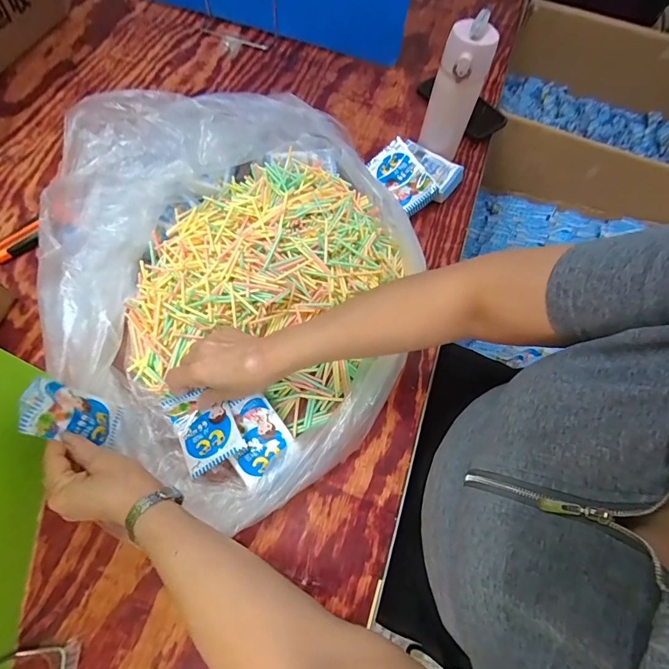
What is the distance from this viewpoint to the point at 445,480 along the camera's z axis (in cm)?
40.1

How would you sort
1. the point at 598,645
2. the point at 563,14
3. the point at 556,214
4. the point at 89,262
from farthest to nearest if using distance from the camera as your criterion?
the point at 563,14 → the point at 556,214 → the point at 89,262 → the point at 598,645

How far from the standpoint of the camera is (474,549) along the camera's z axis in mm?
250

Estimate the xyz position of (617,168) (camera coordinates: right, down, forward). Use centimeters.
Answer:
(55.7, -32.6, 78.8)

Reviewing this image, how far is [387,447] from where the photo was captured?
48.7 centimetres

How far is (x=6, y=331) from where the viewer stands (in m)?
0.53

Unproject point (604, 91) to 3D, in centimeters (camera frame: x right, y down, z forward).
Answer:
(69.7, -62.6, 103.4)

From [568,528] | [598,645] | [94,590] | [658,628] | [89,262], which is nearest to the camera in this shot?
[658,628]

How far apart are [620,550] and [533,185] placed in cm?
84.2

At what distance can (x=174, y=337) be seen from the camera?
1.611 feet

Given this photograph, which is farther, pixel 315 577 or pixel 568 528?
pixel 315 577

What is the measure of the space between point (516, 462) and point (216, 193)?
0.54 m

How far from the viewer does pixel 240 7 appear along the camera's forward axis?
820mm

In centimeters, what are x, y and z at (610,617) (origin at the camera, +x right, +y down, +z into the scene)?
(12.5, 12.8, 18.2)

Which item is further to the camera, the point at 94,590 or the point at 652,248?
the point at 94,590

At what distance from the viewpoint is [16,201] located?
24.18 inches

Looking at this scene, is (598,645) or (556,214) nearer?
(598,645)

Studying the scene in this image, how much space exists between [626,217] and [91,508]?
1.05m

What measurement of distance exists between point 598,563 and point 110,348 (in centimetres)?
49.1

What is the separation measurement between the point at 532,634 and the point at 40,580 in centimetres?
47.2

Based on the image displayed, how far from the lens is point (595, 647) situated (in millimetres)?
175

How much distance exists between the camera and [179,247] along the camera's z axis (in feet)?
1.80

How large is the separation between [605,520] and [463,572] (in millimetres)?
93
